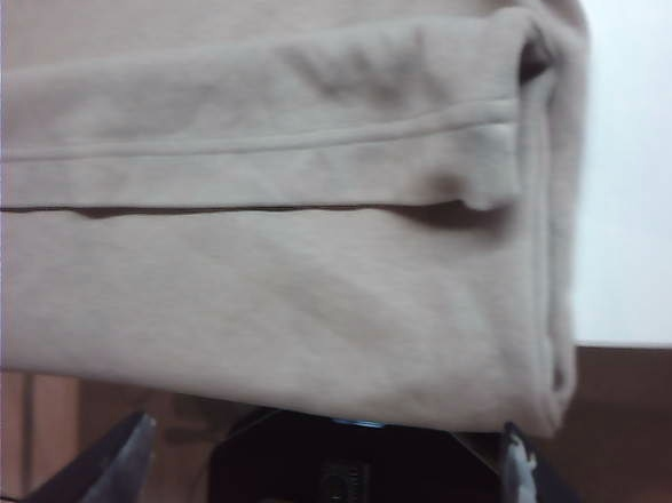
depth from camera for the hem at (265, 143)
Options: 328 millimetres | 184 millimetres | 103 millimetres
184 millimetres
Work out how far left or right the hem at (265, 143) is from the claw.
Options: left 32 millimetres | right 32 millimetres
left 32 millimetres
To point my fingers straight at the hem at (265, 143), up or down in my image?
Options: down | up
up
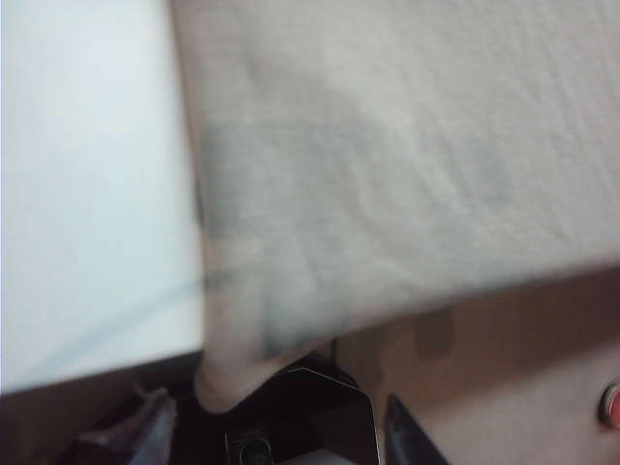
depth from camera for the T-shirt at (228, 383)
Options: 108 millimetres | 50 millimetres
108 millimetres
Work out how far left or right the T-shirt at (228, 383) is from the claw.
Left 13 millimetres
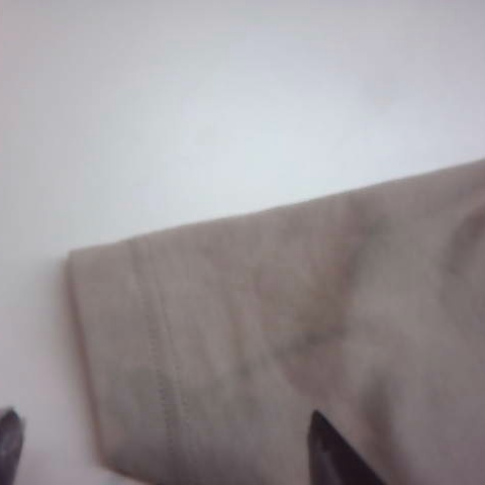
depth from camera for the stitched sleeve hem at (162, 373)
Options: 101 millimetres | 152 millimetres
152 millimetres
